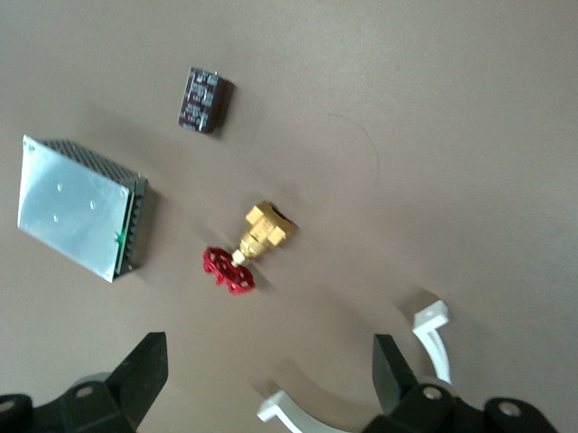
Along the approach direction, how far must the gripper still advance to reach the brass valve (inches)?
approx. 4.9in
The white curved clip sits on which side of the fingers, left or right?
right
The small dark component, left or right of the fingertips, and how much (inches)?
left: 2.3in
how far sideways is the grey metal box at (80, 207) from the tool tip
(Unit: inches)
left: 7.4in
Depth to the white curved clip, please. (Unit: inches)
approx. 10.4in
I need the approach-axis distance from the fingertips to the small dark component. (Unit: inches)
approx. 4.8in
If I want the fingers aimed exactly at the brass valve, how do I shift them without going forward (inches)?
left: 0.7in, then up: 1.4in
In the approach direction, what's the distance between the fingertips and the grey metal box (inches)?
approx. 6.5in
